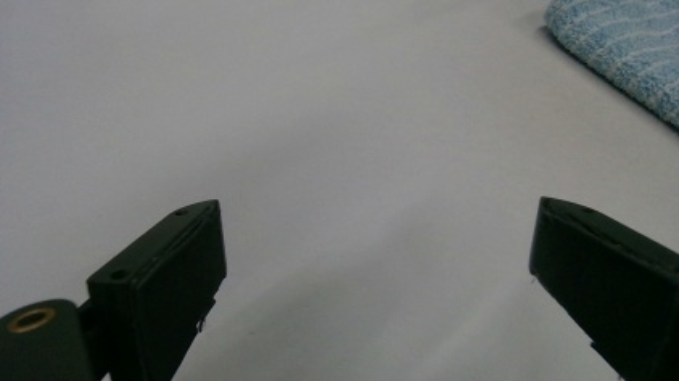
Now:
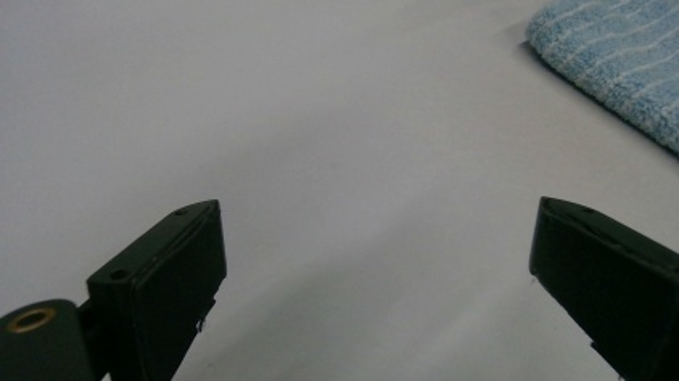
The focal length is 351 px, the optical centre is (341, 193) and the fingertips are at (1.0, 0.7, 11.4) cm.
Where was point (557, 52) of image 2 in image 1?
[571, 33]
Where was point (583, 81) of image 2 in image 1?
[593, 61]
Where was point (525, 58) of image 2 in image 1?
[542, 40]
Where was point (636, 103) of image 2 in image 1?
[641, 81]
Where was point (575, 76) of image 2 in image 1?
[586, 56]
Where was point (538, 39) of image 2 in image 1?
[555, 22]
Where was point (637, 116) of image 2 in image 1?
[642, 93]
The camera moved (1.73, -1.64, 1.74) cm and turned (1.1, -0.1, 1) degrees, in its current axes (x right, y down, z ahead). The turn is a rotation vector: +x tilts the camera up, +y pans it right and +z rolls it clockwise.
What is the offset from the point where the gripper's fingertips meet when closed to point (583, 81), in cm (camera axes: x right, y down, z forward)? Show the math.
In image 1: (593, 61)
Lens distortion: small
Corrected for the turn = (593, 61) rotated by (-1.1, 0.1, -1) degrees = (590, 64)
Parallax in y = 64 − 81 = -17 px
Pixels from centre = 64 − 193 = -129 px
Depth = (focal length × move down − pixels from centre × move ahead) ÷ parallax = (351 × (-1.64) − (-129) × 1.74) ÷ (-17) = (-575.64 − (-224.46)) ÷ (-17) = -351.18 ÷ (-17) = 20.7 cm
Right of the camera ≈ 14.4 cm
Down from the camera ≈ -6.7 cm
Offset = (right, down, depth) − fingertips = (14.4, -6.7, 20.7) − (1.0, 0.7, 11.4) = (13.4, -7.4, 9.3) cm
Would closing now pinch that exact spot? no
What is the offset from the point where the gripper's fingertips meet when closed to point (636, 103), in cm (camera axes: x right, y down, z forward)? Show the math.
In image 1: (641, 81)
Lens distortion: small
Corrected for the turn = (641, 81) rotated by (-1.1, 0.1, -1) degrees = (638, 83)
Parallax in y = 83 − 103 = -20 px
Pixels from centre = 83 − 193 = -110 px
Depth = (focal length × move down − pixels from centre × move ahead) ÷ parallax = (351 × (-1.64) − (-110) × 1.74) ÷ (-20) = (-575.64 − (-191.4)) ÷ (-20) = -384.24 ÷ (-20) = 19.2 cm
Right of the camera ≈ 16.3 cm
Down from the camera ≈ -5.0 cm
Offset = (right, down, depth) − fingertips = (16.3, -5.0, 19.2) − (1.0, 0.7, 11.4) = (15.3, -5.7, 7.8) cm
Would closing now pinch that exact spot? no
